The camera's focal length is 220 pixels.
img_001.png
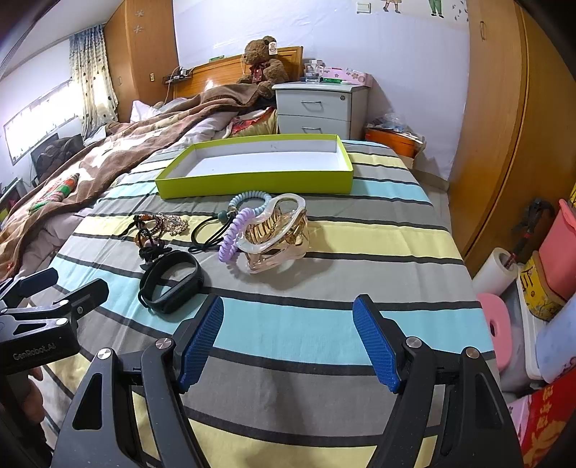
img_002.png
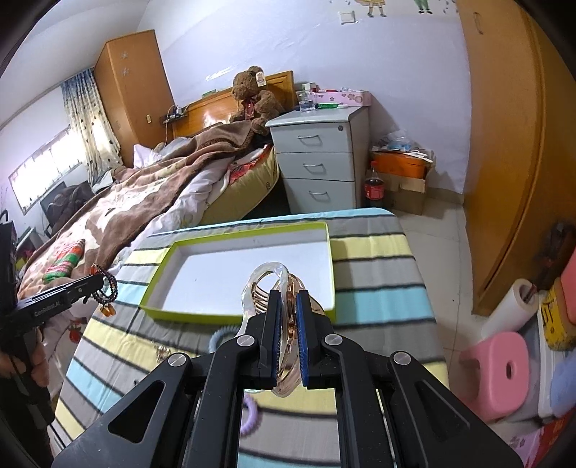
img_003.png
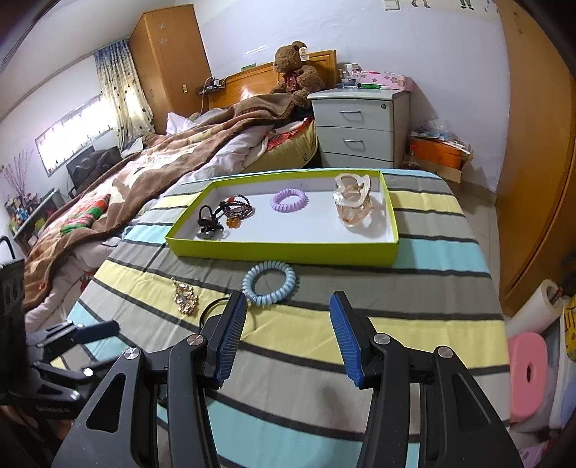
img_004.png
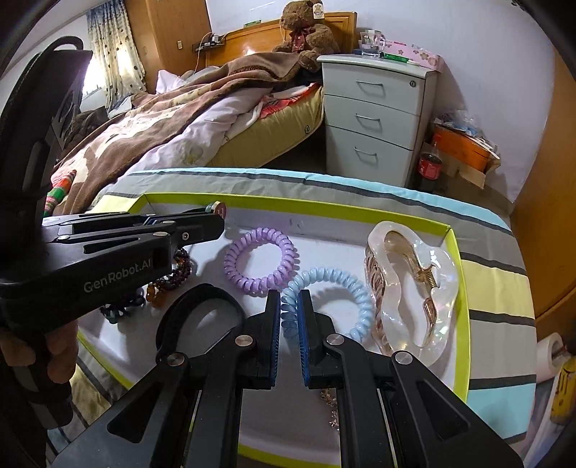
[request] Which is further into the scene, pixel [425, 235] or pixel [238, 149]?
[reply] pixel [238, 149]
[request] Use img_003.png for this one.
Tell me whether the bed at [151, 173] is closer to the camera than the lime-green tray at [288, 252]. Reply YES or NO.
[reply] NO
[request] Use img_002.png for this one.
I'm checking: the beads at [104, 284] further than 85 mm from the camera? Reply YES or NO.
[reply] YES
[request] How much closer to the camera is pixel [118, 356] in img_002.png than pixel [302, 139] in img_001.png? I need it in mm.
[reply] 131 mm
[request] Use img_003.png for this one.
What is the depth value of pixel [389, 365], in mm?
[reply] 61 mm
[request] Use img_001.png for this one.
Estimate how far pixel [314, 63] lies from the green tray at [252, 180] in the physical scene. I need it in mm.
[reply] 1353 mm
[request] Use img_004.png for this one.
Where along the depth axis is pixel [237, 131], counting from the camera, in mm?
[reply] 628 mm
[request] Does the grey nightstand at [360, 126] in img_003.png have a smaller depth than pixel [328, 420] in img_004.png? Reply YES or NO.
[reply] NO
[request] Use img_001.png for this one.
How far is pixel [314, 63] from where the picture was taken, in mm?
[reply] 1074 mm
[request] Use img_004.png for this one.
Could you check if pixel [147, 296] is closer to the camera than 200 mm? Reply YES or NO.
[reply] YES
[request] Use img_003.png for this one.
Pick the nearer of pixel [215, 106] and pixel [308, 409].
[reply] pixel [308, 409]
